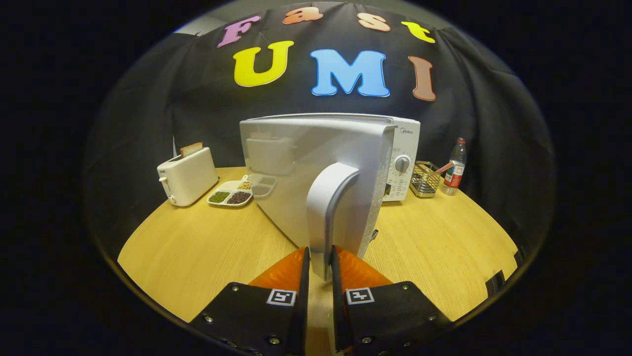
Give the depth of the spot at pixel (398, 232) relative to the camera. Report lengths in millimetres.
Roughly 311 mm
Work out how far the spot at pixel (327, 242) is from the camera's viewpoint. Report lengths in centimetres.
Roughly 11.7 cm
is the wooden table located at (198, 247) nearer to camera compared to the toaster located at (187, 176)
Yes
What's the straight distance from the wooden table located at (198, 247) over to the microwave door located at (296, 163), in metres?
Roughly 0.328 m
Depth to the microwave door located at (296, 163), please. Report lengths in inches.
Roughly 6.5 in
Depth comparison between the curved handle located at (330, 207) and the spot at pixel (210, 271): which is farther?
The spot at pixel (210, 271)
